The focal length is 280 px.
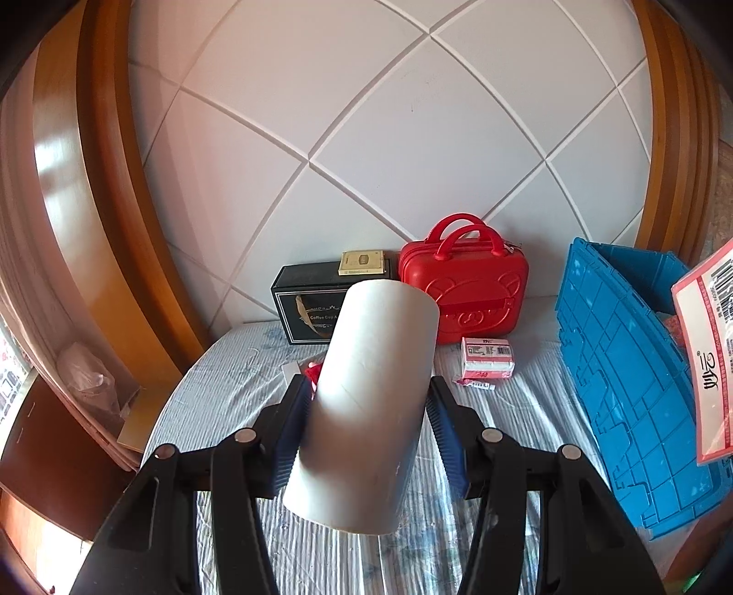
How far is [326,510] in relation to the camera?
73mm

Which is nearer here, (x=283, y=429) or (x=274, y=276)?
(x=283, y=429)

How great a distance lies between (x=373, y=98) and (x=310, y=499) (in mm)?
655

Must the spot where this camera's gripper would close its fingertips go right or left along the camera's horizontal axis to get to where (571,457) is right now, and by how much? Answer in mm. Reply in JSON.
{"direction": "right", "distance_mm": 59}

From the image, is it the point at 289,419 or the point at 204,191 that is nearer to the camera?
the point at 289,419

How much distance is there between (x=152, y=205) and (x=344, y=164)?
0.512 metres

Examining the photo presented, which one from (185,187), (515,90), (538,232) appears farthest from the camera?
(538,232)

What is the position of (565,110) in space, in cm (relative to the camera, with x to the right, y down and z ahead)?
(51.1, -51.1, 44.2)

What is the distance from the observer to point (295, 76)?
1.435ft

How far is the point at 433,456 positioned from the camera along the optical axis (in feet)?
1.485

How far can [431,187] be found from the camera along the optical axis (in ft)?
1.985

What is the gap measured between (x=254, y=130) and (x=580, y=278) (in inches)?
30.16

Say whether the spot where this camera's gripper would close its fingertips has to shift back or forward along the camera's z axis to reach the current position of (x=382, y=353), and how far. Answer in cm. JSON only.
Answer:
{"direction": "back", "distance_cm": 3.0}

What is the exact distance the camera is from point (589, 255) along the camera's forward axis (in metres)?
0.413

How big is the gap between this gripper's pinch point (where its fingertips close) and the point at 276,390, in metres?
0.538

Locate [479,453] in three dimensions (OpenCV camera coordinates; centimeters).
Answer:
(3.3, 4.2, 7.0)

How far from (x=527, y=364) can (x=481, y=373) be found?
0.140 meters

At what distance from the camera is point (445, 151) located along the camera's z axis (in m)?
0.551

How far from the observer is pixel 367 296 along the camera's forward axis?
115mm

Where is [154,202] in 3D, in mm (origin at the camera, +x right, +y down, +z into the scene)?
(-589, -298, 579)

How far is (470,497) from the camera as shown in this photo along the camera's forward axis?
61 millimetres

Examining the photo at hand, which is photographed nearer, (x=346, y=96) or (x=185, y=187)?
(x=346, y=96)

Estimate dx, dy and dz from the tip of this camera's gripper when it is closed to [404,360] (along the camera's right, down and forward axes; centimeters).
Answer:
(1.4, -1.6, -2.9)

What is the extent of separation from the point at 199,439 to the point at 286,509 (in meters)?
0.264

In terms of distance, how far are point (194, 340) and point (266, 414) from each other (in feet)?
2.654

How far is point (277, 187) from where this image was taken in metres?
0.597

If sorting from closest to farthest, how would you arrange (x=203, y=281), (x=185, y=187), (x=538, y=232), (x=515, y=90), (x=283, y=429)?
(x=283, y=429) < (x=515, y=90) < (x=185, y=187) < (x=538, y=232) < (x=203, y=281)
